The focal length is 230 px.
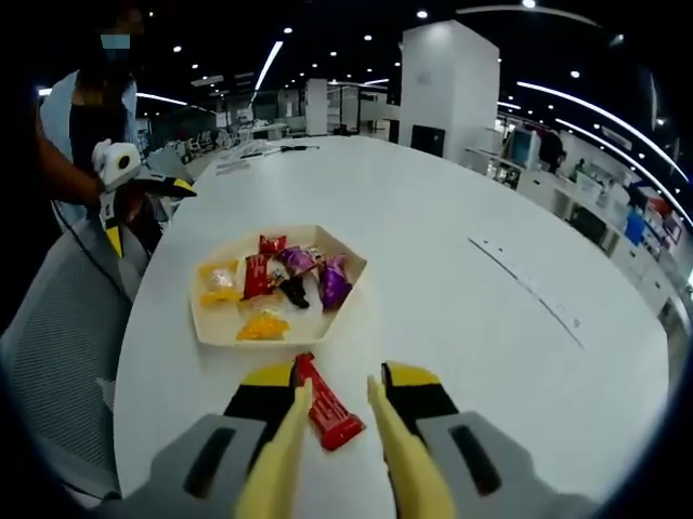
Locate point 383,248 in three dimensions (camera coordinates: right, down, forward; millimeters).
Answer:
(64, -26, 346)

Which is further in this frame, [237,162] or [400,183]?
[237,162]

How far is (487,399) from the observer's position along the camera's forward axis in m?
0.152

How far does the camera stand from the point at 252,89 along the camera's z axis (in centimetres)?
456.3

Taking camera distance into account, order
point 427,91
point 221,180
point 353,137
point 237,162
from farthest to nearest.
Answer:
1. point 427,91
2. point 353,137
3. point 237,162
4. point 221,180

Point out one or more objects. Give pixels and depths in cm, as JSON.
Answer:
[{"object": "red wrapped bar", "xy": [326, 406], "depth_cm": 15.2}]

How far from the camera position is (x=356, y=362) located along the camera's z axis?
0.643 feet

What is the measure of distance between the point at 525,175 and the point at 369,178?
6.346ft

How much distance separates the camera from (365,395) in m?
0.170

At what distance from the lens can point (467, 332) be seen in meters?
0.218

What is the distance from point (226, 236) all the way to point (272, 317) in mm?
251

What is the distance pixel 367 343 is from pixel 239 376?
5.04 inches

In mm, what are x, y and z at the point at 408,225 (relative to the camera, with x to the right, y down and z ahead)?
(124, -74, 408)

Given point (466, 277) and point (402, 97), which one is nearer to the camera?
point (466, 277)

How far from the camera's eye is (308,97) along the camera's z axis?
4785 millimetres

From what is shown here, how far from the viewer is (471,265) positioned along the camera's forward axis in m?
0.314

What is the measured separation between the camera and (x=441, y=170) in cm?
81.0

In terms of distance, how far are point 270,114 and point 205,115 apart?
185.5cm
